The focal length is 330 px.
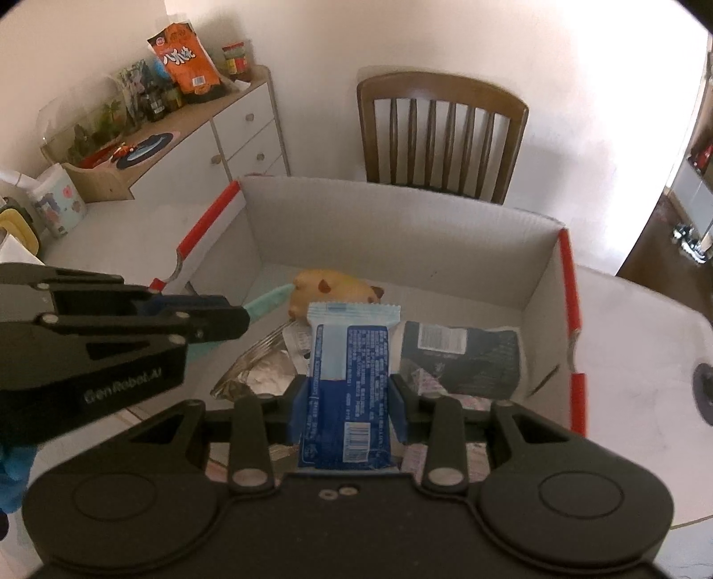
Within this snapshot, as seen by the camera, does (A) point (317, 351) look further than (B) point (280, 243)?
No

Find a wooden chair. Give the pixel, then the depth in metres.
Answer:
(448, 135), 0.829 metres

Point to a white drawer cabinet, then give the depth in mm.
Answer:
(250, 134), 823 mm

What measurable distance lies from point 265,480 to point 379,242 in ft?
0.81

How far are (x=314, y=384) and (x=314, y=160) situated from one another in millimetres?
1066

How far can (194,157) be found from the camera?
644 mm

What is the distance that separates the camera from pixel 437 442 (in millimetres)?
69

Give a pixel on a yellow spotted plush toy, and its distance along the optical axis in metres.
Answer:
[337,290], 0.265 metres

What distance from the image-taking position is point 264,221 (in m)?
0.30

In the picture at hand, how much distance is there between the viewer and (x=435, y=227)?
0.25 meters

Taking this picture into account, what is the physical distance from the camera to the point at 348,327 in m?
0.15

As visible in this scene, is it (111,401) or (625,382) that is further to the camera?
(625,382)

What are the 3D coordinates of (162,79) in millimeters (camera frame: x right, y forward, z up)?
(-546, 688, 656)

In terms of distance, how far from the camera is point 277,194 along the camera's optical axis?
0.888ft

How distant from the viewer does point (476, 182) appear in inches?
35.10

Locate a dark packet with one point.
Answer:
(464, 356)

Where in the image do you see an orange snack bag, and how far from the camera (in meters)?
[187, 58], 0.606 meters

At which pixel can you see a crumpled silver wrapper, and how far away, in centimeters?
(259, 365), 23.4 centimeters

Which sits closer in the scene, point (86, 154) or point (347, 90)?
point (86, 154)

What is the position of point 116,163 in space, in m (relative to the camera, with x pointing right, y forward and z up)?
(-0.510, 0.546, 0.309)

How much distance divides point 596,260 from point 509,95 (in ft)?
2.41

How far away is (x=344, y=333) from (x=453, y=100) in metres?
0.84

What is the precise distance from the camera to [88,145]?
54.0 centimetres
